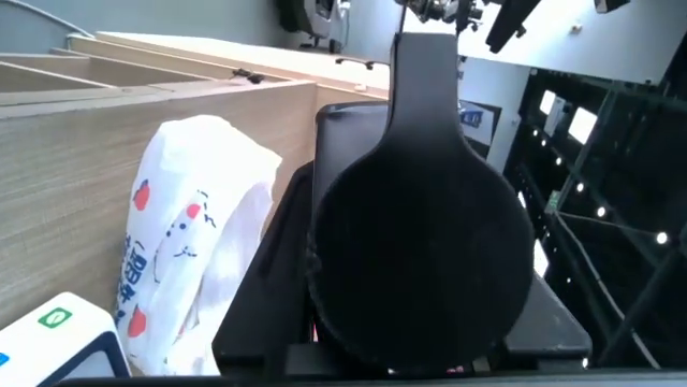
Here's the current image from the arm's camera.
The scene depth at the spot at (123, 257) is 34.6 cm.
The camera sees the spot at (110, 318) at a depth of 29.0 cm.
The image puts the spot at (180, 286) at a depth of 30.5 cm.
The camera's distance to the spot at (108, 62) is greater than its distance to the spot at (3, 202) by 58.3 cm.
